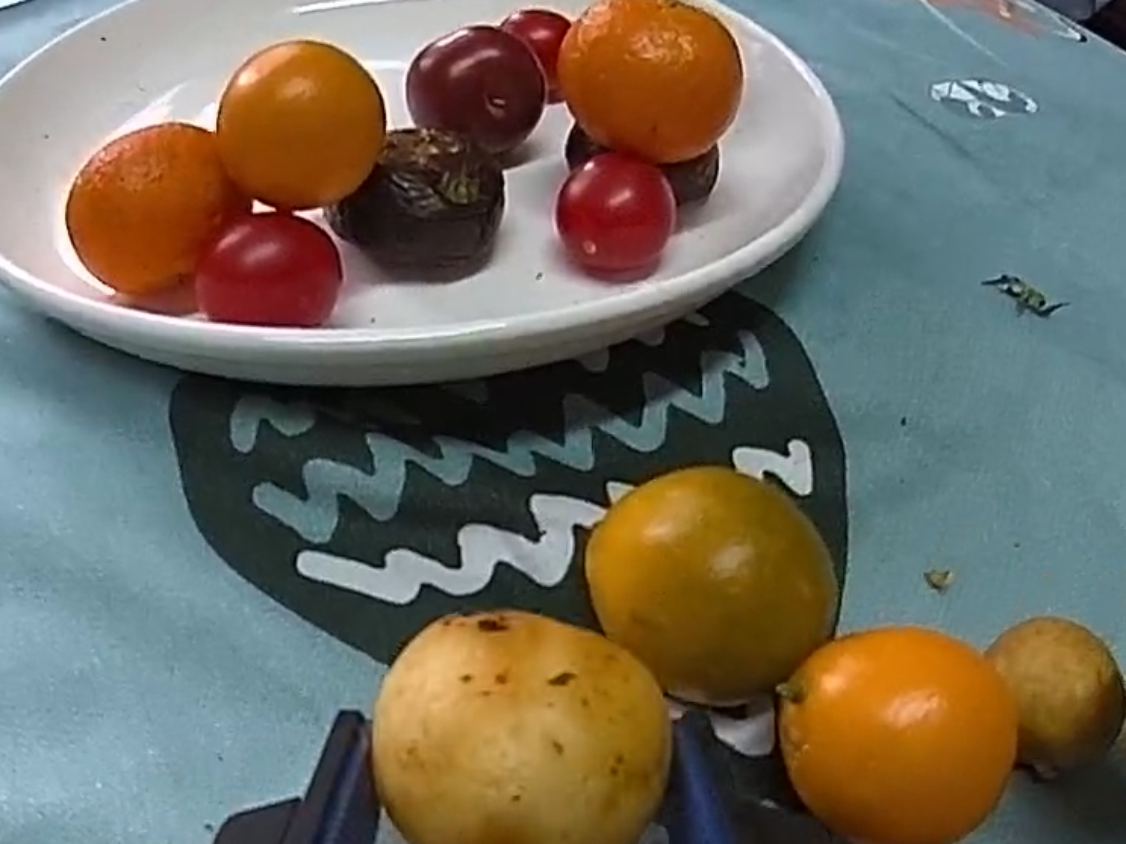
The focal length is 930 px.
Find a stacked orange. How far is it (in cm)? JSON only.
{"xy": [653, 79], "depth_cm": 19.9}
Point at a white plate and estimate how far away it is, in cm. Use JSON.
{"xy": [34, 218], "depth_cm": 22.6}
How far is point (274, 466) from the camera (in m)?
0.179
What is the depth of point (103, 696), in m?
0.150
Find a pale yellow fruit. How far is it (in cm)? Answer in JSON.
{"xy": [521, 752], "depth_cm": 10.4}
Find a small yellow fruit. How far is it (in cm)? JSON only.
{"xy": [1054, 695], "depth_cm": 13.4}
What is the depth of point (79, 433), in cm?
18.8
